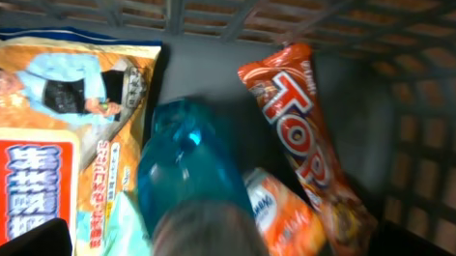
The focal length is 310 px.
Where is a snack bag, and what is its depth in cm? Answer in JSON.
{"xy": [276, 77], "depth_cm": 21.9}
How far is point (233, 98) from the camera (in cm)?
23.2
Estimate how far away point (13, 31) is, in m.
0.193
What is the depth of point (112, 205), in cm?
21.3
